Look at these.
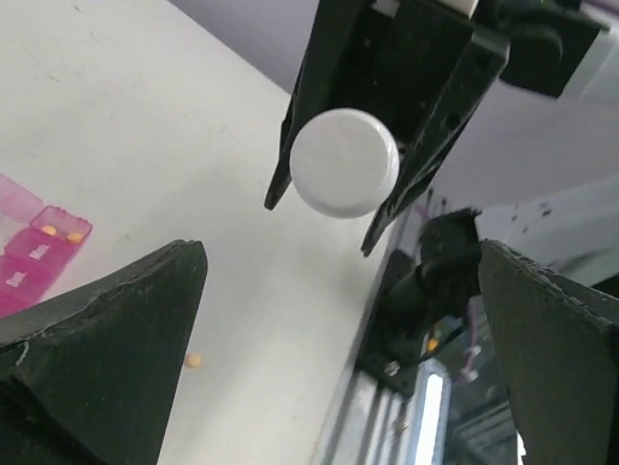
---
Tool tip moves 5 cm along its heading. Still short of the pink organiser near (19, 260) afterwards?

yes

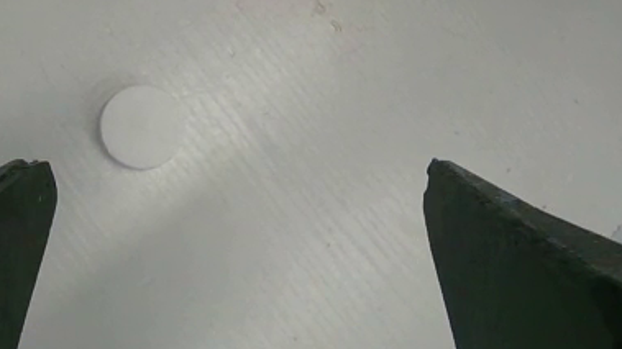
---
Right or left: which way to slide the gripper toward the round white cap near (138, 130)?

left

